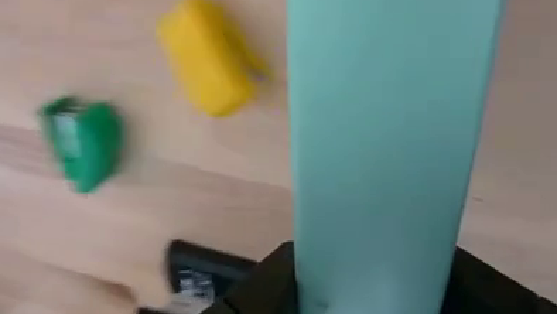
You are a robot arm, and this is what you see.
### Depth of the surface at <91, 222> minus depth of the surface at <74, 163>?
0.057 meters

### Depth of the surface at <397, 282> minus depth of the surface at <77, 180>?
-0.124 meters

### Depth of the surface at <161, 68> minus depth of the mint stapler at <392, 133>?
0.118 meters

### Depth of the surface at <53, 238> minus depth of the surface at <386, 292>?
0.196 meters

